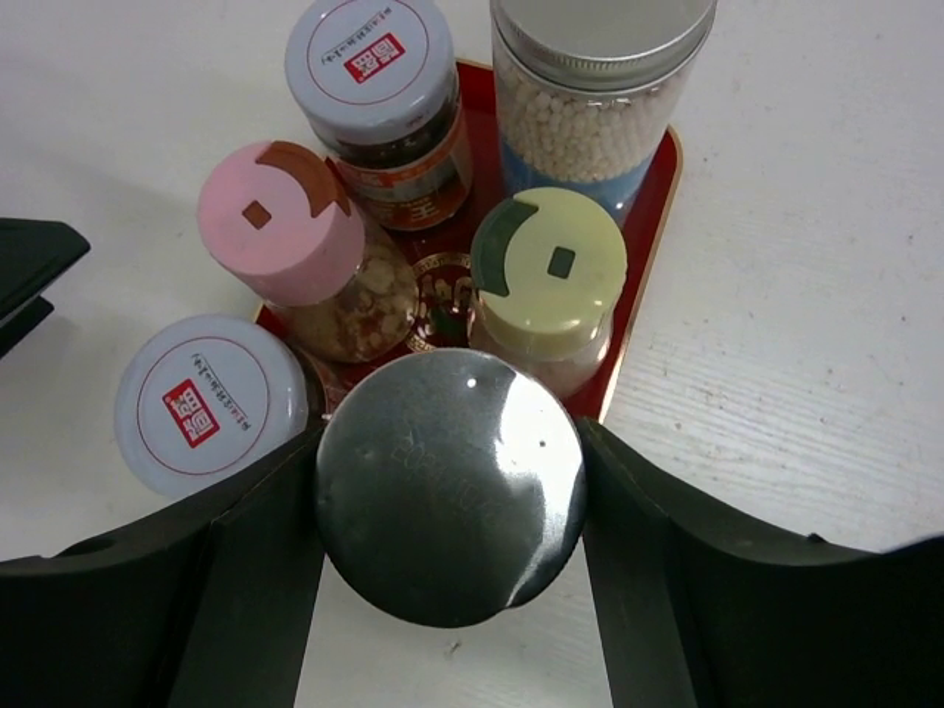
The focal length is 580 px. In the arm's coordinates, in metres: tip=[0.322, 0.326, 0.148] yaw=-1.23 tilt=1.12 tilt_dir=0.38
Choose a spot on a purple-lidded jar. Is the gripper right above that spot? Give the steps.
Purple-lidded jar: at (369, 68)
Going straight down, the gripper lands at: (455, 434)
Offset right in the image: about -0.032 m
Offset up in the image: about 0.131 m
Image right, in the arm's axes = (cos(yaw), sin(yaw)) = (cos(-1.23), sin(-1.23)) = (0.334, -0.942)
Image up, in the arm's axes = (-sin(yaw), cos(yaw)) = (0.942, 0.334)
Move = offset right * image right + offset up * image up = -0.032 * (0.334, -0.942) + 0.131 * (0.942, 0.334) = (0.113, 0.074) m
Target = tip + move = (0.322, 0.326) + (0.113, 0.074) = (0.435, 0.400) m
Length of the move = sqrt(0.113^2 + 0.074^2) = 0.135 m
Lined up (within 0.02 m)? 0.135 >= 0.02, so no
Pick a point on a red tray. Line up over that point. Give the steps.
Red tray: at (654, 192)
Going straight down, the gripper lands at: (455, 434)
Offset right in the image: about 0.083 m
Offset up in the image: about 0.126 m
Image right, in the arm's axes = (cos(yaw), sin(yaw)) = (cos(-1.23), sin(-1.23)) = (0.334, -0.942)
Image up, in the arm's axes = (-sin(yaw), cos(yaw)) = (0.942, 0.334)
Move = offset right * image right + offset up * image up = 0.083 * (0.334, -0.942) + 0.126 * (0.942, 0.334) = (0.146, -0.036) m
Target = tip + move = (0.322, 0.326) + (0.146, -0.036) = (0.468, 0.290) m
Length of the move = sqrt(0.146^2 + (-0.036)^2) = 0.150 m
Lined up before moving (within 0.02 m)? 0.150 >= 0.02, so no
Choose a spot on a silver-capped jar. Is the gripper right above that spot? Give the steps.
Silver-capped jar: at (441, 515)
Going straight down, the gripper lands at: (455, 434)
Offset right in the image: about 0.002 m
Offset up in the image: about -0.020 m
Image right, in the arm's axes = (cos(yaw), sin(yaw)) = (cos(-1.23), sin(-1.23)) = (0.334, -0.942)
Image up, in the arm's axes = (-sin(yaw), cos(yaw)) = (0.942, 0.334)
Move = offset right * image right + offset up * image up = 0.002 * (0.334, -0.942) + (-0.020) * (0.942, 0.334) = (-0.018, -0.009) m
Target = tip + move = (0.322, 0.326) + (-0.018, -0.009) = (0.304, 0.317) m
Length of the move = sqrt((-0.018)^2 + (-0.009)^2) = 0.02012 m
Lined up (within 0.02 m)? 0.02012 >= 0.02, so no
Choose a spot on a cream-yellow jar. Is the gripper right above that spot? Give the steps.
Cream-yellow jar: at (550, 264)
Going straight down, the gripper lands at: (455, 434)
Offset right in the image: about 0.028 m
Offset up in the image: about 0.051 m
Image right, in the arm's axes = (cos(yaw), sin(yaw)) = (cos(-1.23), sin(-1.23)) = (0.334, -0.942)
Image up, in the arm's axes = (-sin(yaw), cos(yaw)) = (0.942, 0.334)
Move = offset right * image right + offset up * image up = 0.028 * (0.334, -0.942) + 0.051 * (0.942, 0.334) = (0.057, -0.009) m
Target = tip + move = (0.322, 0.326) + (0.057, -0.009) = (0.379, 0.317) m
Length of the move = sqrt(0.057^2 + (-0.009)^2) = 0.058 m
Lined up (within 0.02 m)? 0.058 >= 0.02, so no
